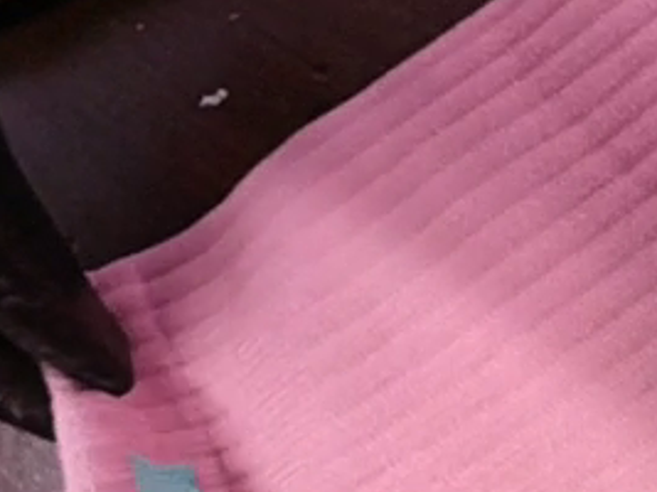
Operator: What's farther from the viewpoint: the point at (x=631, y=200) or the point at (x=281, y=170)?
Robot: point at (x=281, y=170)
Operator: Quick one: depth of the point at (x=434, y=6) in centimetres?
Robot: 12.4
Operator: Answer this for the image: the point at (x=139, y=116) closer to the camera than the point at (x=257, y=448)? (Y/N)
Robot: N
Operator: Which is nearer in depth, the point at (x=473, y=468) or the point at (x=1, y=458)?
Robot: point at (x=473, y=468)
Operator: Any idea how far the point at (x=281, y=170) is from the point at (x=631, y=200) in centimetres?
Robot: 5.0
